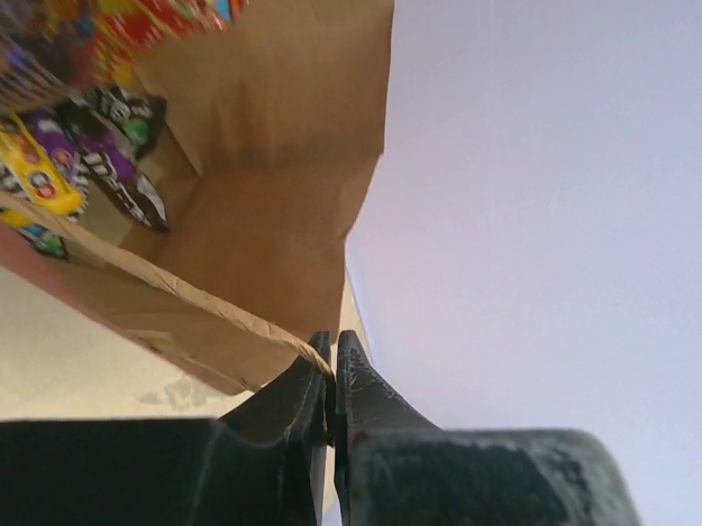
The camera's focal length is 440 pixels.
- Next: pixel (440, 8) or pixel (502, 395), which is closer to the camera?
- Pixel (440, 8)
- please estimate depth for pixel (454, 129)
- 45.2 centimetres
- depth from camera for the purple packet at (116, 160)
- 34.4 centimetres
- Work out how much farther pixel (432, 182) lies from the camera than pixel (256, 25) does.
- 23.6 centimetres
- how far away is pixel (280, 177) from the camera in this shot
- 32.0 centimetres
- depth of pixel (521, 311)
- 56.6 centimetres
